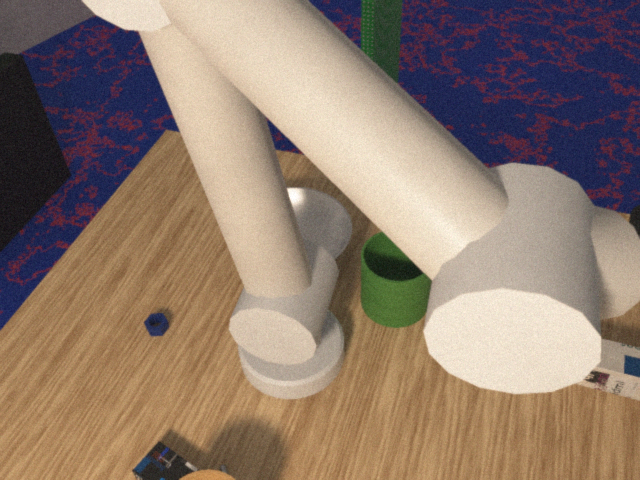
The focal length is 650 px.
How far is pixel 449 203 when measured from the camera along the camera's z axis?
366 mm

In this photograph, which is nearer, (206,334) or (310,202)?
(206,334)

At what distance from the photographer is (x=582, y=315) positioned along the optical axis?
0.327m

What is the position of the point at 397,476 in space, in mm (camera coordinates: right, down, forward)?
(80, 244, 671)

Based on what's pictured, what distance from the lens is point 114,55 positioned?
314.7 cm

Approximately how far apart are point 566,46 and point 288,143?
1.445m

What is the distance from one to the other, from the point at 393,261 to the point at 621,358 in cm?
28.6

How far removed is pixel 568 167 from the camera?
243.4 centimetres

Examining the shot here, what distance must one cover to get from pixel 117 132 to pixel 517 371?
2.571 m

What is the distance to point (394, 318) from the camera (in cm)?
79.0

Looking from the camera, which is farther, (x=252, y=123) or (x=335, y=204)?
(x=335, y=204)

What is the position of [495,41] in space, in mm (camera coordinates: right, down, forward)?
(835, -944, 3097)

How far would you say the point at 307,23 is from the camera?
394 millimetres

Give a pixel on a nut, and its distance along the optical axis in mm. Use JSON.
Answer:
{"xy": [154, 320], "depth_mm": 817}

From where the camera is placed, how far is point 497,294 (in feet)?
1.089

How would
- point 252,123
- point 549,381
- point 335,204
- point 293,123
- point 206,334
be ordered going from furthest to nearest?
point 335,204 > point 206,334 > point 252,123 > point 293,123 > point 549,381

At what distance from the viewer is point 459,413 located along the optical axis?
28.28 inches

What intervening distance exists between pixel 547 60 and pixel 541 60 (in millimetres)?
27
